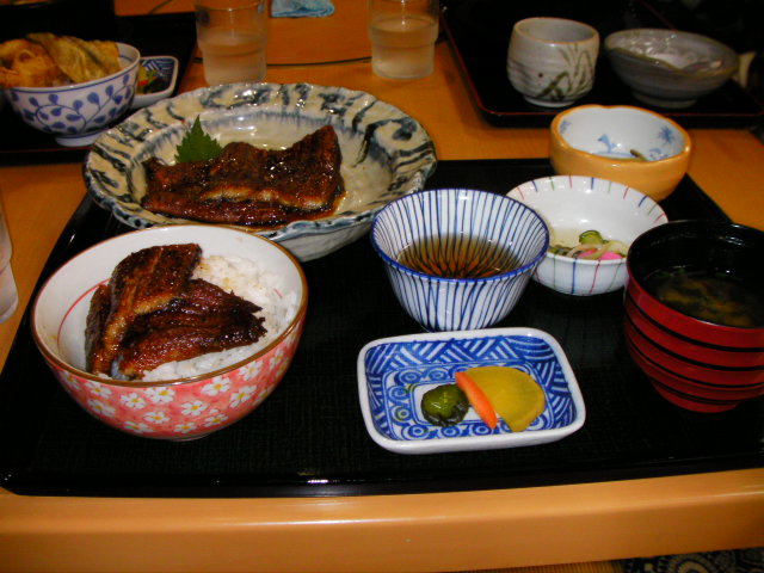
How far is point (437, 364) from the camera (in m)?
0.463
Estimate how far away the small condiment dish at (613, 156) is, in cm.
67.4
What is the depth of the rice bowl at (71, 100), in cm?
74.2
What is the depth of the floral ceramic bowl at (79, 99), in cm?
74.2
